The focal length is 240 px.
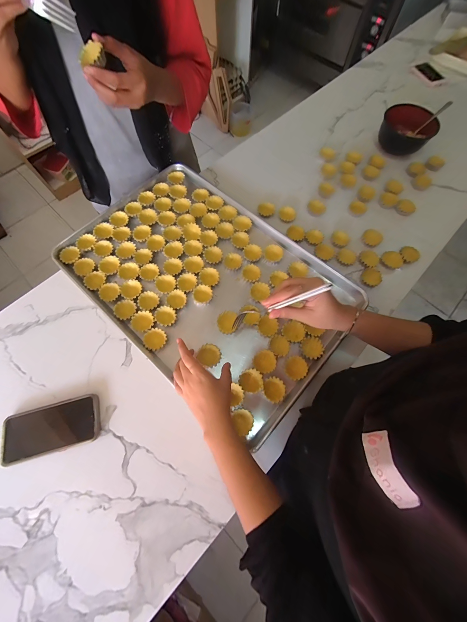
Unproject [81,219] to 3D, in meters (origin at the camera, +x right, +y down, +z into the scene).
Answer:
(-0.990, -0.596, 1.513)

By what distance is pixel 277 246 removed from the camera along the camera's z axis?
54.1 centimetres

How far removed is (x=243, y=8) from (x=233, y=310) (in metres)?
2.308

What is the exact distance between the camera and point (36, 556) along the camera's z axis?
14.64 inches

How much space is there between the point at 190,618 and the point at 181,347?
1.151 m

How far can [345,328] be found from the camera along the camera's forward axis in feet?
1.137

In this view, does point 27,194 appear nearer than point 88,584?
No

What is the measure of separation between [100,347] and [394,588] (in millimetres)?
505

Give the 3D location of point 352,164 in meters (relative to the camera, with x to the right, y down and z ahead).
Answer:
(0.317, -0.391, 0.614)

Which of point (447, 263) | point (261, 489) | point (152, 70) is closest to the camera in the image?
point (261, 489)

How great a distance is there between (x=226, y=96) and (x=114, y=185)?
162.6 centimetres

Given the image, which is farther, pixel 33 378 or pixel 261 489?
pixel 33 378

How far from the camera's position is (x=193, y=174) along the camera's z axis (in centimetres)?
60.9

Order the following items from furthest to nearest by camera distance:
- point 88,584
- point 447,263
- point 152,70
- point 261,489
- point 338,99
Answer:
1. point 447,263
2. point 338,99
3. point 152,70
4. point 88,584
5. point 261,489

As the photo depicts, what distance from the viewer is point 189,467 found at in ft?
1.364

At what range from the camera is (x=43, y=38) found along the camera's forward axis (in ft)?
1.302

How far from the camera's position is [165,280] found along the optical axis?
51.6cm

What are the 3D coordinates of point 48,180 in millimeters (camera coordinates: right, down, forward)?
(-1192, -845, 1497)

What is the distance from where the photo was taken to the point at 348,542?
0.156 m

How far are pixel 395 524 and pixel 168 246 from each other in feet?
1.798

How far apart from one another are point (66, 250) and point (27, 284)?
3.713 feet

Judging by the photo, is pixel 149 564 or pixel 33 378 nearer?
pixel 149 564

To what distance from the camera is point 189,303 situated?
503mm
